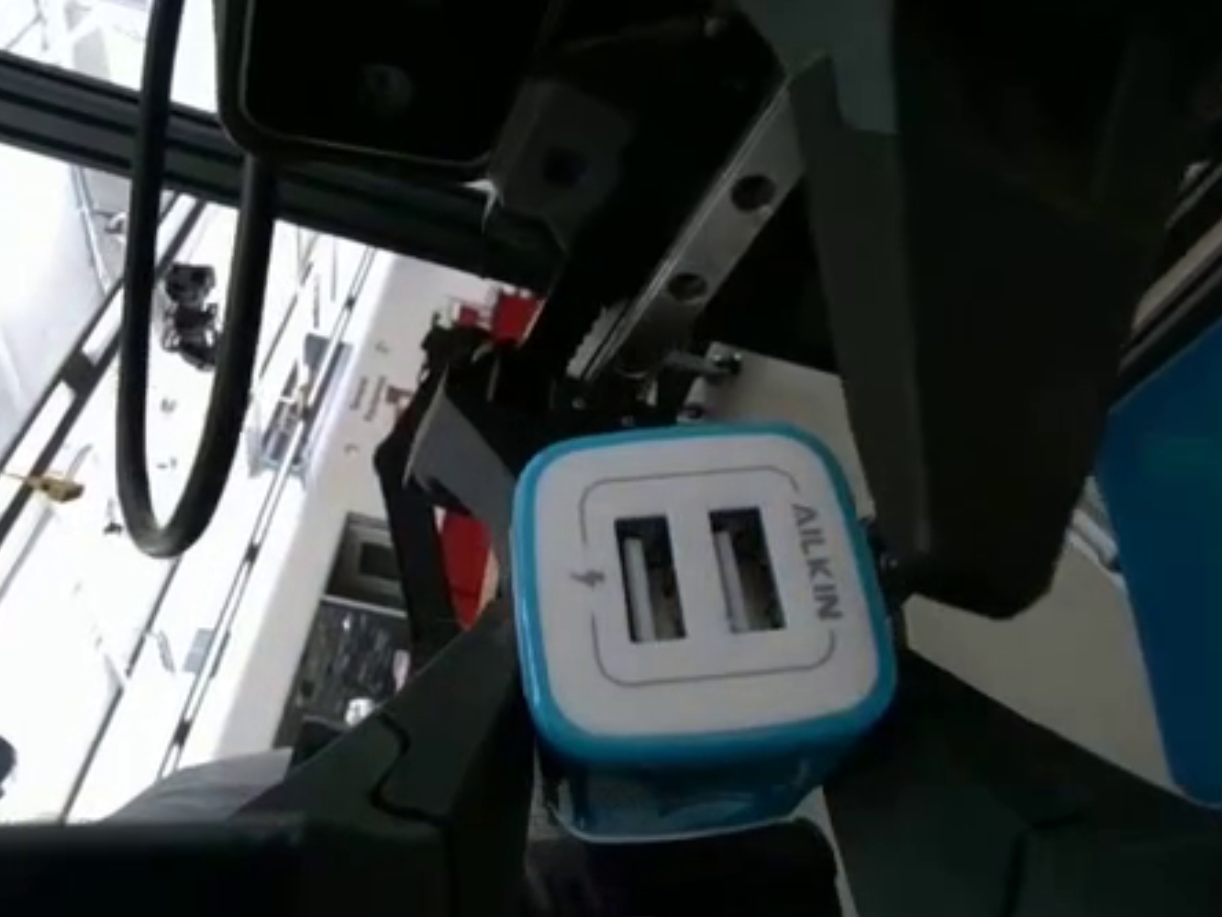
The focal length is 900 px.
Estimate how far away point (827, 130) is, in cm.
7.5
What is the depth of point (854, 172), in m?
0.073
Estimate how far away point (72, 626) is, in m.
3.540
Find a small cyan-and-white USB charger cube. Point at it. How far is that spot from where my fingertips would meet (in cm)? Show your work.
Where the fingertips would meet: pixel (679, 645), depth ≈ 10.9 cm
Small cyan-and-white USB charger cube: pixel (705, 629), depth ≈ 7.6 cm
Ahead = object depth - fingertip depth = 7.6 - 10.9 = -3.3 cm
Right of the fingertips ≈ -0.1 cm
Down from the fingertips ≈ -0.7 cm
Distance = sqrt(ahead^2 + right^2 + down^2) = sqrt((-3.3)^2 + (-0.1)^2 + (-0.7)^2) = 3.4 cm
